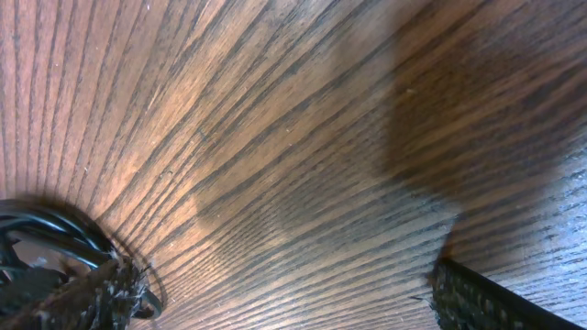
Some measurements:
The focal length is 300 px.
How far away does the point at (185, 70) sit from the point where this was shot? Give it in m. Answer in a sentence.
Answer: Measured from the camera, the point at (185, 70) is 0.098 m away.
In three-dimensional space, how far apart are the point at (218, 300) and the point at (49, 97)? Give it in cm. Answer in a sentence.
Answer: The direct distance between the point at (218, 300) and the point at (49, 97) works out to 12.4 cm.
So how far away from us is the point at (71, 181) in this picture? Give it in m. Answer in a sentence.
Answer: Along the camera's viewing axis, the point at (71, 181) is 0.155 m out.
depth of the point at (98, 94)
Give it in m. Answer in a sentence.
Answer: In this image, the depth of the point at (98, 94) is roughly 0.119 m.
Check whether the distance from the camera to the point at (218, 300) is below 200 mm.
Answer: Yes
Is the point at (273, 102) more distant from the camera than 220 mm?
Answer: No
